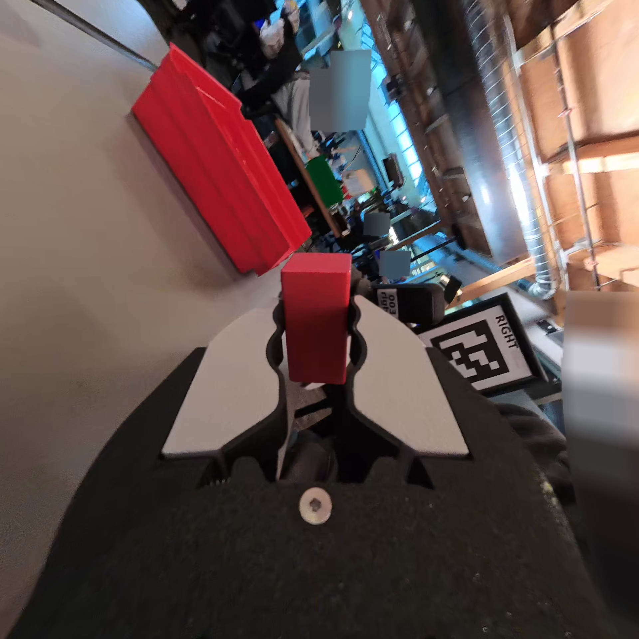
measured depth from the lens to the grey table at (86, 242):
9.2 in
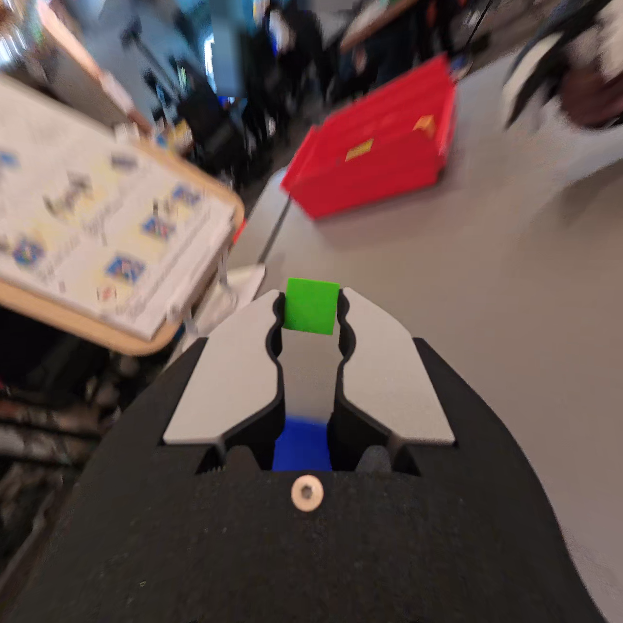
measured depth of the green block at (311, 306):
5.0 in
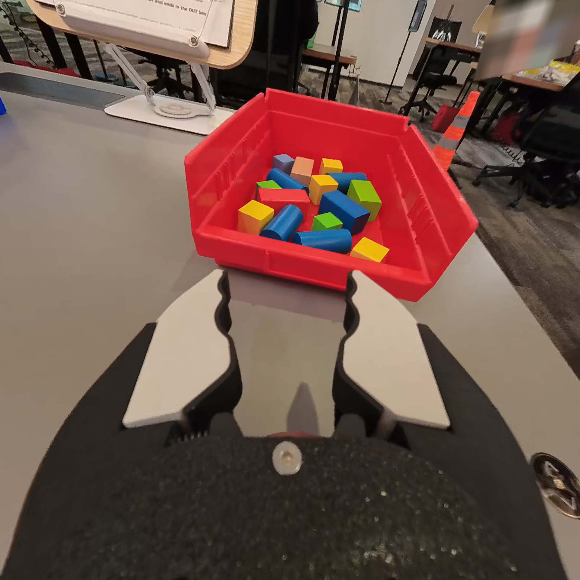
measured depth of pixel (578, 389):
8.4 in
